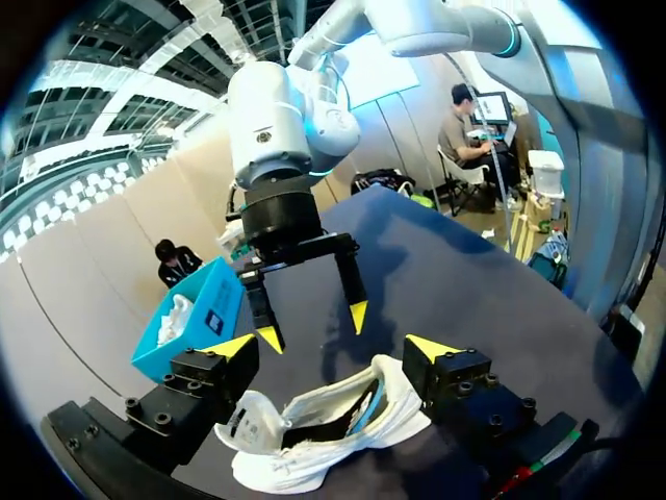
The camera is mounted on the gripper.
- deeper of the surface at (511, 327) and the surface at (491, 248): the surface at (491, 248)
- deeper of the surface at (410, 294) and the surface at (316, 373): the surface at (410, 294)
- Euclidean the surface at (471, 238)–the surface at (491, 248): 61 mm
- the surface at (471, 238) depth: 415 mm
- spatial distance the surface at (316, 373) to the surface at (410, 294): 219 mm
